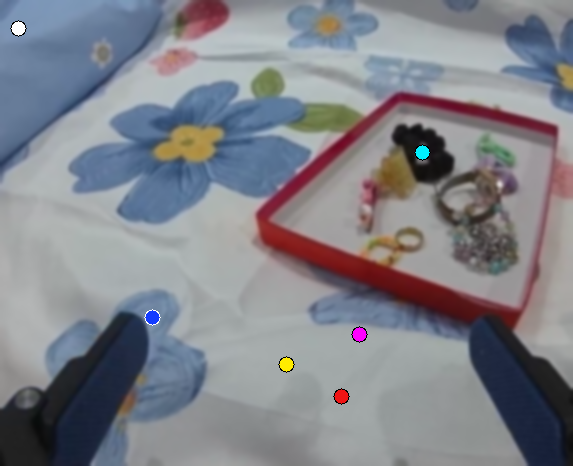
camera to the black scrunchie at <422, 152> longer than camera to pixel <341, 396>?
yes
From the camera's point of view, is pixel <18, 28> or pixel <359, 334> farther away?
Pixel <18, 28> is the more distant one.
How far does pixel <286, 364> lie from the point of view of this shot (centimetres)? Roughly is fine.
19cm or so.
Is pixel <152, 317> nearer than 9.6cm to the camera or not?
no
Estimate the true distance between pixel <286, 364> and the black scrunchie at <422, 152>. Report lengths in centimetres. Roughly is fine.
That's roughly 29cm.
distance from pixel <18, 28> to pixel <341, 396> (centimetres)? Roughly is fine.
~69cm
